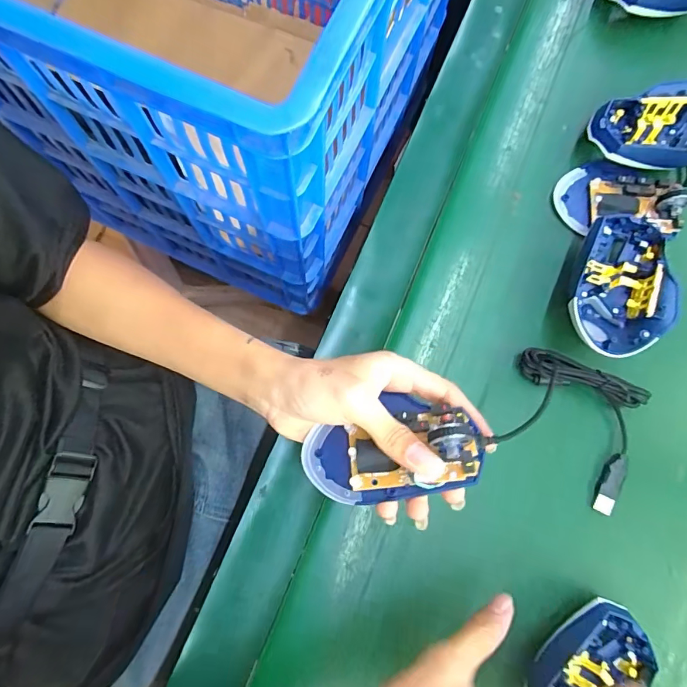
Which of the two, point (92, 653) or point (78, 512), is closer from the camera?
point (78, 512)

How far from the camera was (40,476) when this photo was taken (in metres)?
0.295

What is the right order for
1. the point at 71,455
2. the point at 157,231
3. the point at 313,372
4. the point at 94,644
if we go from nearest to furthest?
the point at 313,372, the point at 71,455, the point at 94,644, the point at 157,231

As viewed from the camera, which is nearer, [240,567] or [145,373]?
[240,567]

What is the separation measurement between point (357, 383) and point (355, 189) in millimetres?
331

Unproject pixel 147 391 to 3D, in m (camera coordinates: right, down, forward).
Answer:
(-0.170, 0.042, 0.373)

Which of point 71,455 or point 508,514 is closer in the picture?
point 71,455

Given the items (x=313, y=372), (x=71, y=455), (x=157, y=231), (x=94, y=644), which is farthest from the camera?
(x=157, y=231)

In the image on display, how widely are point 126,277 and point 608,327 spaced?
38.7 centimetres

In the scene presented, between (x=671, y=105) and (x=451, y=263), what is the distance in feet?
0.768

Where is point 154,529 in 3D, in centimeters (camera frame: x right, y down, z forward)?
(-15.9, 15.7, 36.1)

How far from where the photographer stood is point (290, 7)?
2.272 ft

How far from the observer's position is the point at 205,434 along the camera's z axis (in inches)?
15.27

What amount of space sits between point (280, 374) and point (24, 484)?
188mm

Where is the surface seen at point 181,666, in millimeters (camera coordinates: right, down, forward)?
(-115, 228, 303)

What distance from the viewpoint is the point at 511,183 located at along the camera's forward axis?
39.5 centimetres

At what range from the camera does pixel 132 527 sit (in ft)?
1.125

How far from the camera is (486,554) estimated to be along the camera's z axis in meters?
0.347

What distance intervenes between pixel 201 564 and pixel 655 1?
648mm

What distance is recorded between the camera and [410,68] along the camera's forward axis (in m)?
0.519

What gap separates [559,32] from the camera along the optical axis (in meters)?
0.430

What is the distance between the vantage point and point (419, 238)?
38.4 cm

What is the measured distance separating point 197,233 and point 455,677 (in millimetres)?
475
